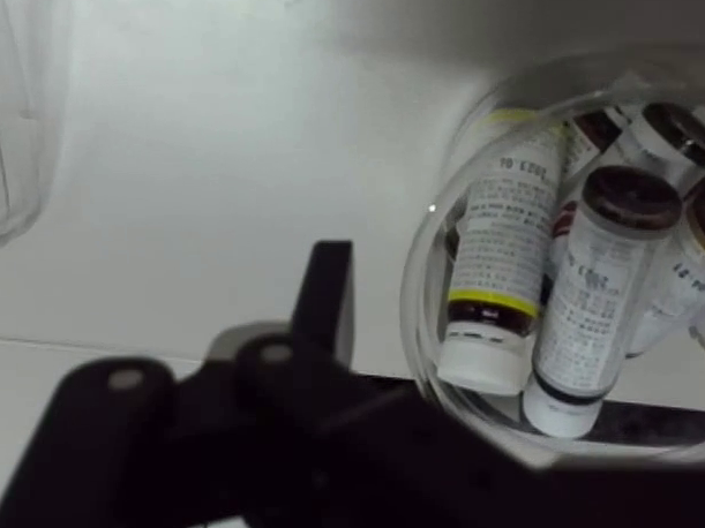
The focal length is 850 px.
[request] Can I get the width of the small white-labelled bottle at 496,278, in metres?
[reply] 0.023 m
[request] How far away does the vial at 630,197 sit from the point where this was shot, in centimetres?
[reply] 20.7 cm
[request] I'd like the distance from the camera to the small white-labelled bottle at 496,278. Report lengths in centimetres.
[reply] 22.0 cm
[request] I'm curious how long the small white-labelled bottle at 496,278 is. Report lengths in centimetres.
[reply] 6.7 cm
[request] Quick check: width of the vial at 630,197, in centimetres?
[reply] 2.2 cm
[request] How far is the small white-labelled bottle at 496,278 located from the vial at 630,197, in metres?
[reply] 0.040 m
